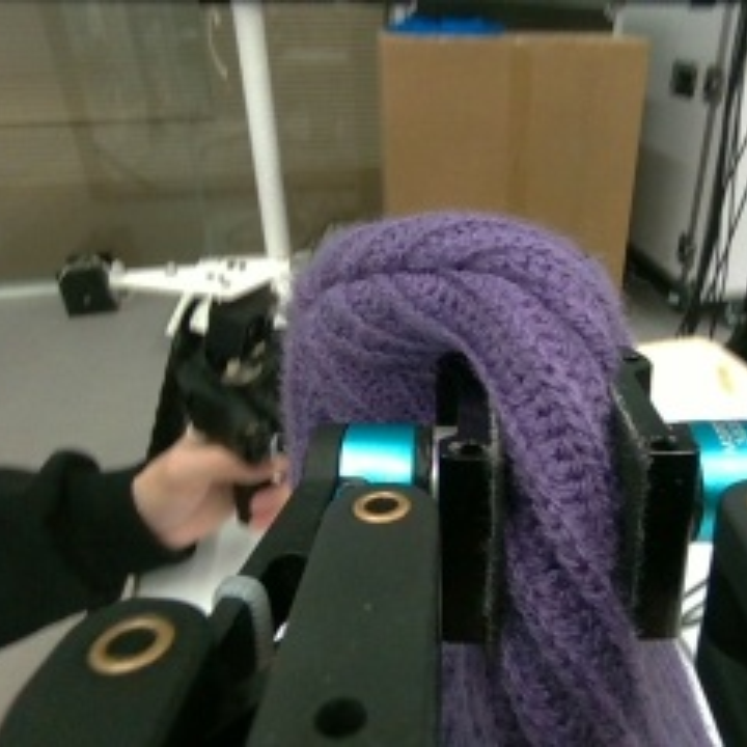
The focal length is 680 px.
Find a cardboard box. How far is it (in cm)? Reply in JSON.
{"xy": [508, 126], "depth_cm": 181.8}
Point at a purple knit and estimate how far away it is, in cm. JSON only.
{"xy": [427, 287], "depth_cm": 10.2}
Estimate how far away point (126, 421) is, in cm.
166.3
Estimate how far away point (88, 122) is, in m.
2.124
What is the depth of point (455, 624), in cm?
8.7
